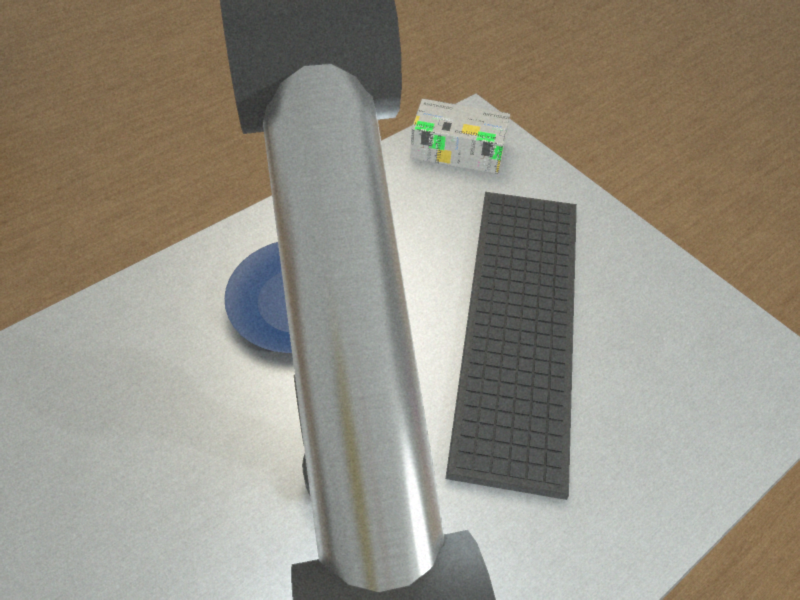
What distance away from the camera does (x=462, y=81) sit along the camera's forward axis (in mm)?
2419

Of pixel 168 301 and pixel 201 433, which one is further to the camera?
pixel 168 301

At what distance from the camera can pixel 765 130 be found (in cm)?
230.6

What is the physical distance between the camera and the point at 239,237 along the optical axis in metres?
0.96

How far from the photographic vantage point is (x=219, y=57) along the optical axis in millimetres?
2463

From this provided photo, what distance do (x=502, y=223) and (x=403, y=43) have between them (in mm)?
1780

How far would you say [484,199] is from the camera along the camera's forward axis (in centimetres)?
100.0

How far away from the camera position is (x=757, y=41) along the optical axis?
261.2 centimetres

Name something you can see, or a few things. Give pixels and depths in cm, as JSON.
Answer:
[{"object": "box", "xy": [459, 136], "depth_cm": 101.2}]

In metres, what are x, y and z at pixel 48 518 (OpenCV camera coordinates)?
(-0.360, 0.224, 0.725)

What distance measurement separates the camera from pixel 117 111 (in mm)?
2275

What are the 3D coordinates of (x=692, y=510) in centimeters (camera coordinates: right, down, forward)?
(30.9, 22.2, 74.9)

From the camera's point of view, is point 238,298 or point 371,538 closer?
point 371,538

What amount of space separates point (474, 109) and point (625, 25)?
1.91 m

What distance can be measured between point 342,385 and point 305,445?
32mm

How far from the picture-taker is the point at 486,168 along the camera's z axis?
1046 mm

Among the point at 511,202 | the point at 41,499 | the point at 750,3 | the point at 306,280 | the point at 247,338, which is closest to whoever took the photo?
the point at 306,280

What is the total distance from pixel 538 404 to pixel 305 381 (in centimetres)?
57.0
